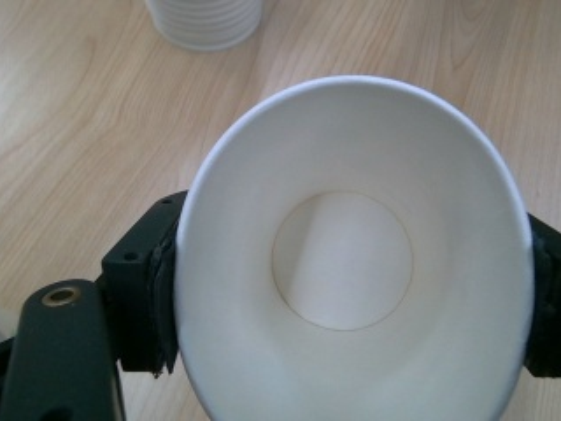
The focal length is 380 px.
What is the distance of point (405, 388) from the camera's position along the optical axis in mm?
80

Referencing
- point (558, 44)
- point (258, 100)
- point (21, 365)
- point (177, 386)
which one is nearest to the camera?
point (21, 365)

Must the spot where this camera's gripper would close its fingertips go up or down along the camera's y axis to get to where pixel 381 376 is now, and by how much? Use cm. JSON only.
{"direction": "down", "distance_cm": 3.1}

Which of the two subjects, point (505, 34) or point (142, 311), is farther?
point (505, 34)

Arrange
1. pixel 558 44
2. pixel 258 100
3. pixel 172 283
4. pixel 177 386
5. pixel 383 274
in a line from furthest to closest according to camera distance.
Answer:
pixel 558 44, pixel 258 100, pixel 177 386, pixel 383 274, pixel 172 283

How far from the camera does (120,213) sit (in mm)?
198

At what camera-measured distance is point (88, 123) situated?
0.22m

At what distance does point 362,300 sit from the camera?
0.11 meters

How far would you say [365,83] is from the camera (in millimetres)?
76

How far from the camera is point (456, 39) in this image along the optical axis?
0.25 m

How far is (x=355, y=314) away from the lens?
0.11 meters

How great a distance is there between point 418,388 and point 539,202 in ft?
0.59

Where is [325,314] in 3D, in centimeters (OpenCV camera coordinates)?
(1.3, 3.1, 11.4)

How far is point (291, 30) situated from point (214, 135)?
92 millimetres

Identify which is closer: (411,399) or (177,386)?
(411,399)

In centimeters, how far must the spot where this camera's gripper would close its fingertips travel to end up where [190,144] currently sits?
12.7

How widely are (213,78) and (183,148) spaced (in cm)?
5.1

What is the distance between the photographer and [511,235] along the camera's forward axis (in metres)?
0.07

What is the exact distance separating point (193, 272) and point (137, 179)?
0.14 m

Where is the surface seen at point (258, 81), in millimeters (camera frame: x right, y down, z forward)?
(-13, -78, 230)

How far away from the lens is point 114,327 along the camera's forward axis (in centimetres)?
6.8

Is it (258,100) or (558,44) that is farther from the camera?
(558,44)

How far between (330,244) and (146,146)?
0.464ft

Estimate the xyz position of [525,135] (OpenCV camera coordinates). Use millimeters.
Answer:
(147, -45, 223)

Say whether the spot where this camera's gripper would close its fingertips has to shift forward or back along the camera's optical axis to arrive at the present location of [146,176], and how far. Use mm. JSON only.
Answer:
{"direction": "forward", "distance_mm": 94}

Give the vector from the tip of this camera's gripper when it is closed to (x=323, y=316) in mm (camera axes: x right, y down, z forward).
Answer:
(0, 25, 2)

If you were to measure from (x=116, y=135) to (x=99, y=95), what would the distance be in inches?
1.21
